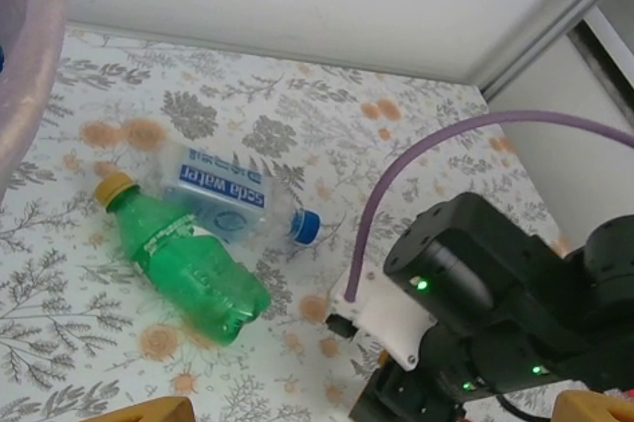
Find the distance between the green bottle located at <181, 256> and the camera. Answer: Measured from the camera, the green bottle located at <181, 256> is 39.7 centimetres away.
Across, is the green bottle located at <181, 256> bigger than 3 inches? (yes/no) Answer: no
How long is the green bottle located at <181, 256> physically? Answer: Measured along its longest side, the green bottle located at <181, 256> is about 15.7 centimetres.
